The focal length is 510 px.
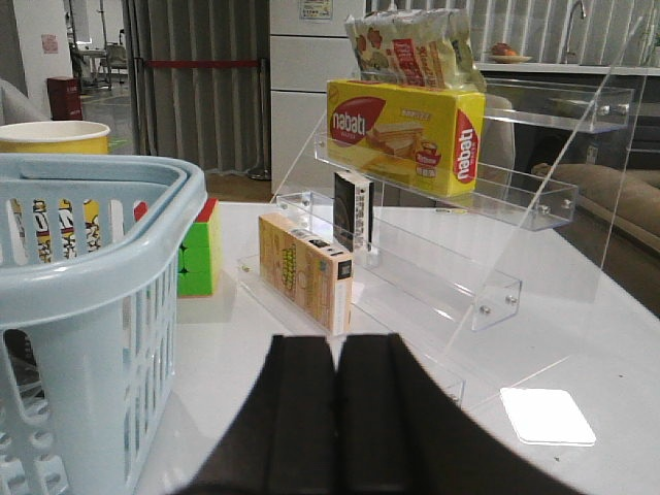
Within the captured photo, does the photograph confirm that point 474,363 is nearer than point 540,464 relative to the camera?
No

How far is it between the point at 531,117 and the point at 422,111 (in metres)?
0.094

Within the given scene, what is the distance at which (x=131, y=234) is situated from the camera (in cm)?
24.7

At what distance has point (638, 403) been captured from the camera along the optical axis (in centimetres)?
42.5

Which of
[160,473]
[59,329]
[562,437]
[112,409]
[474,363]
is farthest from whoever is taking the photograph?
[474,363]

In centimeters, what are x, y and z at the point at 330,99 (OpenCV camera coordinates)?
(0.4, -15.5, 57.9)

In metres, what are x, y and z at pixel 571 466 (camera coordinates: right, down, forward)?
(0.172, 0.162, 0.359)

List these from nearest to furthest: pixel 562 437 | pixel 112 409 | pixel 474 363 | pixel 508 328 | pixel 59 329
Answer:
pixel 59 329 → pixel 112 409 → pixel 562 437 → pixel 474 363 → pixel 508 328

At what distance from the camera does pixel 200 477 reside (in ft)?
0.230

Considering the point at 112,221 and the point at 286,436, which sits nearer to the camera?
the point at 286,436

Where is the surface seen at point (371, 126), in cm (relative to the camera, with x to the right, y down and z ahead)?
(4.7, -11.4, 52.9)

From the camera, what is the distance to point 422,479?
0.071 meters

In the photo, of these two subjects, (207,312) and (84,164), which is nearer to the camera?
(84,164)

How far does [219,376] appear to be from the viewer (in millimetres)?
445

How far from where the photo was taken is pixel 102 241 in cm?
40.5

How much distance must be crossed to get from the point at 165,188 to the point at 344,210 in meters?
0.191

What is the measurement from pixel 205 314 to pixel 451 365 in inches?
10.18

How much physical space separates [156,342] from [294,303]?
223mm

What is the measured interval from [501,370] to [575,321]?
0.145m

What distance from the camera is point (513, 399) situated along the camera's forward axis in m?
0.425

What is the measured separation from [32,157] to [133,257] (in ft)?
0.744

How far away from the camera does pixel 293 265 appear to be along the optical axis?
536 millimetres

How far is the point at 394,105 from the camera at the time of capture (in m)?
0.495
